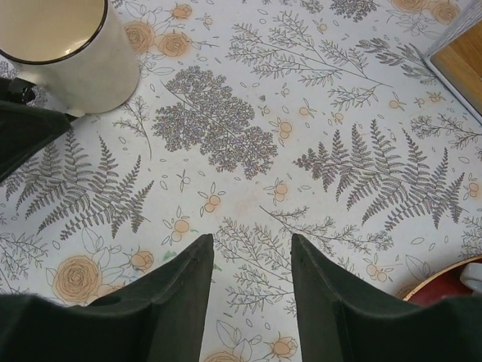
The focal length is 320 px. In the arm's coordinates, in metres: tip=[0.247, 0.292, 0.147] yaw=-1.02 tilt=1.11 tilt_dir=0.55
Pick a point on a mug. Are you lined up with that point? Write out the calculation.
Mug: at (69, 47)
Where the gripper would land if lowered straight down: (253, 259)
Offset right in the picture ≈ -0.128 m
Offset up in the picture ≈ 0.140 m
Picture right, in the arm's axes = (cos(yaw), sin(yaw)) = (cos(-1.02), sin(-1.02)) = (0.523, -0.852)
Picture up, in the arm's axes = (-sin(yaw), cos(yaw)) = (0.852, 0.523)
Move = offset right × picture right + offset up × picture up = -0.128 × (0.523, -0.852) + 0.140 × (0.852, 0.523) = (0.052, 0.182) m
Target = tip + move = (0.247, 0.292) + (0.052, 0.182) = (0.299, 0.474) m
Length of the move = √(0.052² + 0.182²) = 0.189 m
Lined up (within 0.02 m)? 0.189 ≥ 0.02, so no
